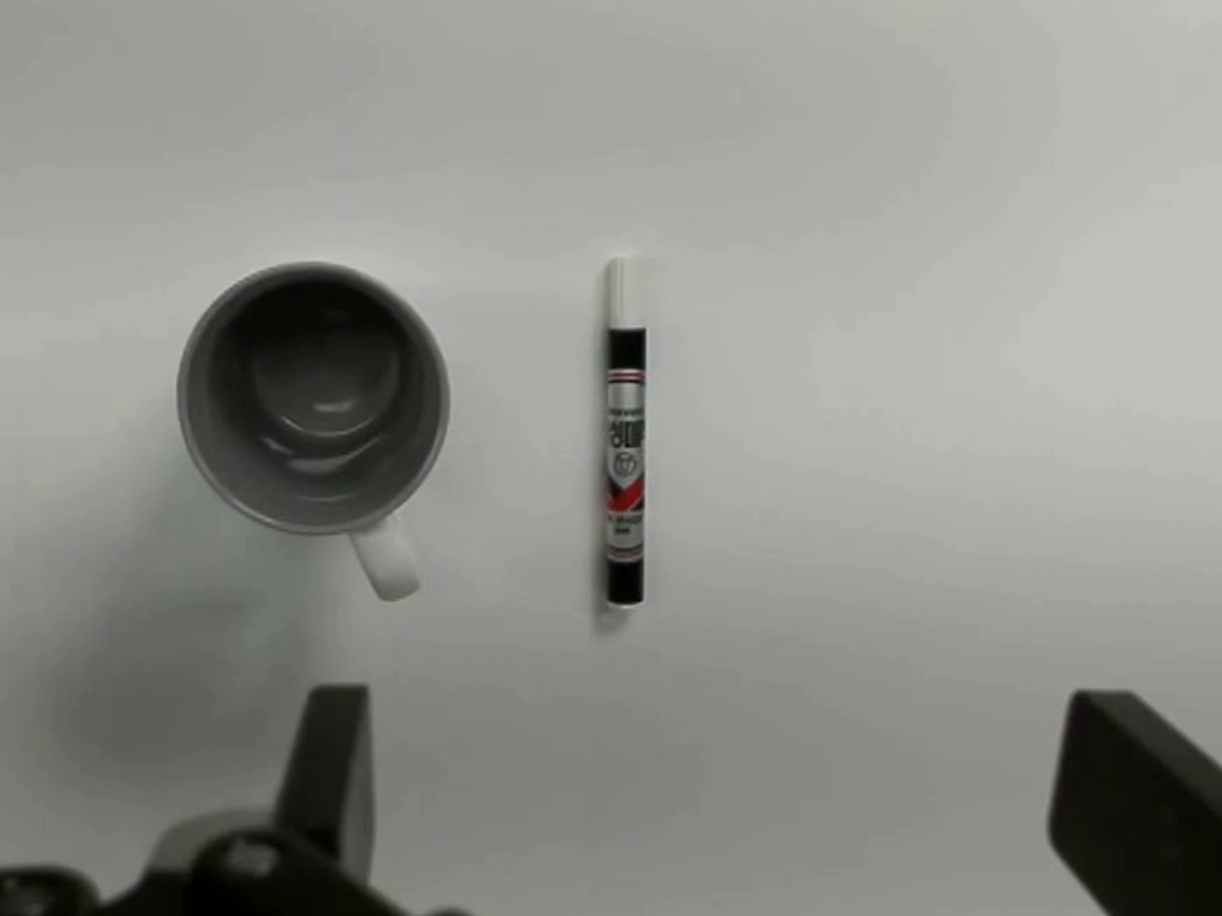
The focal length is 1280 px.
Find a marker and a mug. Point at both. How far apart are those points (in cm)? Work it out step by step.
Marker: at (626, 270), depth ≈ 51.7 cm
Mug: at (315, 397), depth ≈ 51.9 cm
Gap in the image plane ≈ 13.6 cm
Depth gap = 51.9 - 51.7 = 0.2 cm
Total distance = √(gap in the image plane² + depth gap²) = √(13.6² + 0.2²) = 13.6 cm
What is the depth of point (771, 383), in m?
0.540
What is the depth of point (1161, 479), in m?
0.567
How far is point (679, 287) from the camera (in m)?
0.527
